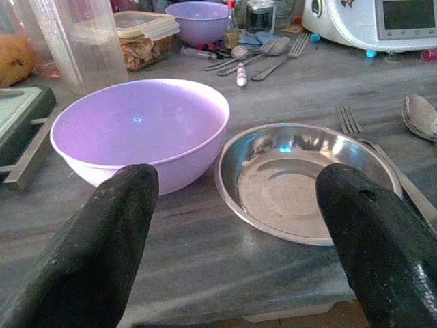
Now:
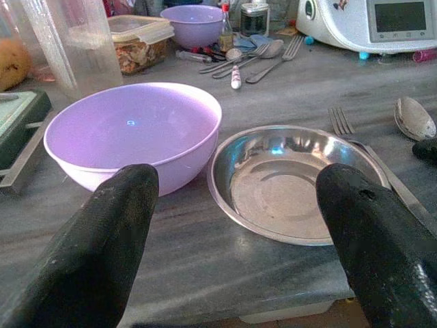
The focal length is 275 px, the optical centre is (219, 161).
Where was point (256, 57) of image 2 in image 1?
[261, 55]
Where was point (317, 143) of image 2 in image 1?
[326, 141]
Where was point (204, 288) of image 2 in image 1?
[211, 287]
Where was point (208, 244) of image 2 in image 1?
[215, 243]
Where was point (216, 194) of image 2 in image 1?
[223, 192]
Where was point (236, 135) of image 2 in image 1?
[243, 133]
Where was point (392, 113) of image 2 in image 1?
[400, 111]
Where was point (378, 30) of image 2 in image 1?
[386, 28]
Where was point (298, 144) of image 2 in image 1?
[306, 142]
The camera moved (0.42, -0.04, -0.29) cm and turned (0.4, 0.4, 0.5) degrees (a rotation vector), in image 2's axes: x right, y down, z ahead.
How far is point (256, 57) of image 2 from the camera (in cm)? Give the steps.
In image 1: (261, 55)
Lens distortion: small
Without the rotation = (261, 55) rotated by (-0.4, -0.4, -0.5) degrees = (258, 57)
Shift in x = 258 − 256 = 2 px, too small to triangulate
Estimated depth ≈ 50.6 cm
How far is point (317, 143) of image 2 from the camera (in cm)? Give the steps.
In image 1: (326, 141)
Lens distortion: small
Without the rotation = (326, 141) rotated by (-0.4, -0.4, -0.5) degrees = (324, 142)
Shift in x = 324 − 317 = 7 px, too small to triangulate
Estimated depth ≈ 25.8 cm
